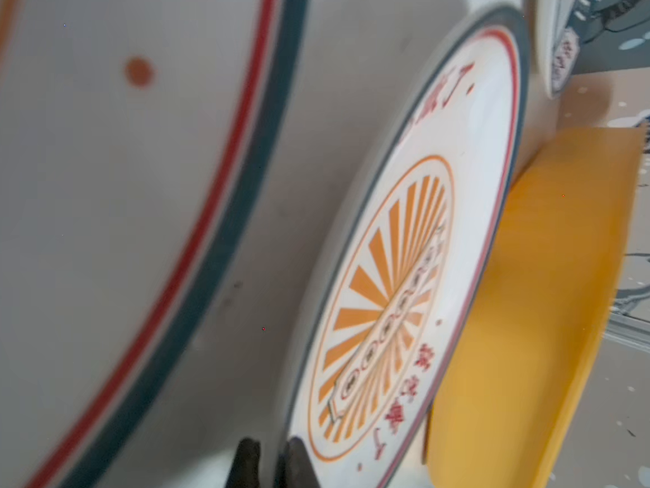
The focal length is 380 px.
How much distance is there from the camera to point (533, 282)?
0.22 meters

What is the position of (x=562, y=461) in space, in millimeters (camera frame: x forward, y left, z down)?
(773, -424, 373)

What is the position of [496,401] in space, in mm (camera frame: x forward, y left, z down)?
(243, -98, 87)

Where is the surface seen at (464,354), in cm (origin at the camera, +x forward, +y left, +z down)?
(24.9, -8.3, 6.3)

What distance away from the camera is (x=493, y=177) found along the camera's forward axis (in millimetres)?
202

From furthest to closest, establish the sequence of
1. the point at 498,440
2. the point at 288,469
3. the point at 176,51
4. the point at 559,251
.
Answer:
the point at 498,440 > the point at 559,251 > the point at 288,469 > the point at 176,51

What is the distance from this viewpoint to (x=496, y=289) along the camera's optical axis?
0.23 metres

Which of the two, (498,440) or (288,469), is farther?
(498,440)

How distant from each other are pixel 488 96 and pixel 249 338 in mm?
132

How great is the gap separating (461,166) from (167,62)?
0.492ft

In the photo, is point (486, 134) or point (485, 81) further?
point (486, 134)

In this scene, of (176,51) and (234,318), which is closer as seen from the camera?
(176,51)

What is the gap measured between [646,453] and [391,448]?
78.6 centimetres

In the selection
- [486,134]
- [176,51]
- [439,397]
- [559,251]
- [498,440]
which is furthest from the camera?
[439,397]

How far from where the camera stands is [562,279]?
0.22 m

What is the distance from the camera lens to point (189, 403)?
8.0 cm

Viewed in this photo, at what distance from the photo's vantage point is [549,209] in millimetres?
271

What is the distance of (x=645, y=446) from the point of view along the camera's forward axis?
0.75 metres

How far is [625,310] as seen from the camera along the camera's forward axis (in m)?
0.82

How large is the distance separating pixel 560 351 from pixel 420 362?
0.223ft

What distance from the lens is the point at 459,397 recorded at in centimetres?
26.4

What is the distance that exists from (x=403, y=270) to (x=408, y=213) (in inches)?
0.95

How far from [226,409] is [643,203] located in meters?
0.66
